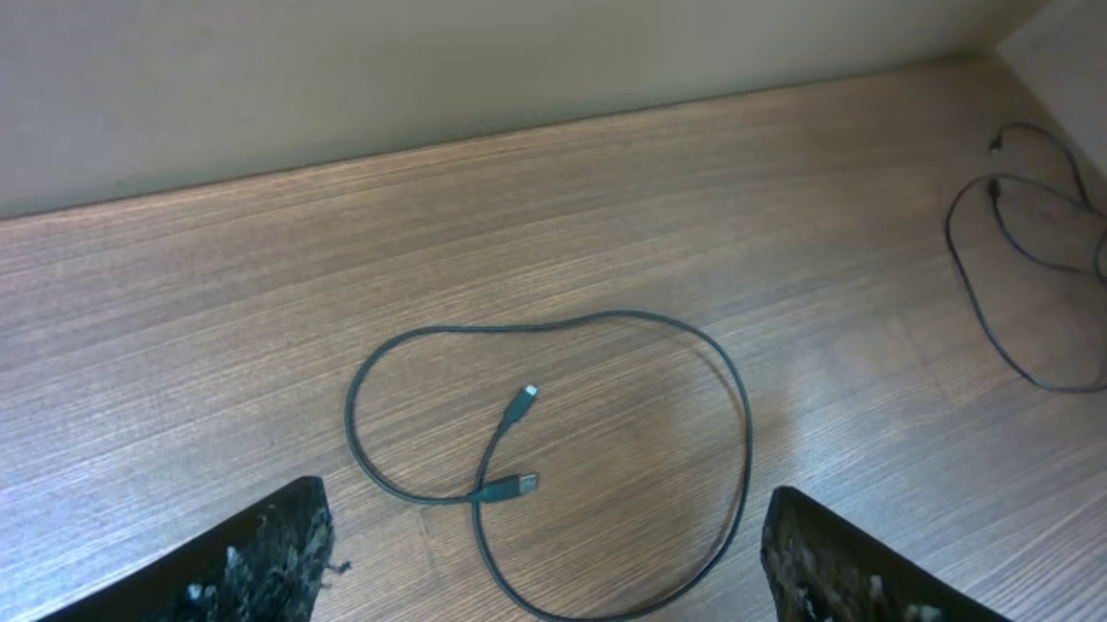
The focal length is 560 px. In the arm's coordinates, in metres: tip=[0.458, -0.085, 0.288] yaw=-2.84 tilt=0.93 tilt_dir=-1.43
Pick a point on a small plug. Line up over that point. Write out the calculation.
Small plug: at (512, 486)
Where the gripper would land: (451, 564)
Offset right in the image ≈ 0.036 m
Offset up in the image ≈ 0.049 m
Image right, in the arm's axes = (cos(yaw), sin(yaw)) = (cos(-2.84), sin(-2.84)) = (-0.955, -0.297)
Image up, in the arm's axes = (-sin(yaw), cos(yaw)) = (0.297, -0.955)
Move = offset right * image right + offset up * image up = 0.036 * (-0.955, -0.297) + 0.049 * (0.297, -0.955) = (-0.020, -0.057) m
Goal = tip + move = (0.458, -0.085) + (-0.020, -0.057) = (0.438, -0.142) m
Length of the move = sqrt((-0.020)^2 + (-0.057)^2) = 0.060 m
Lined up before the move (within 0.02 m)? 0.060 >= 0.02, so no
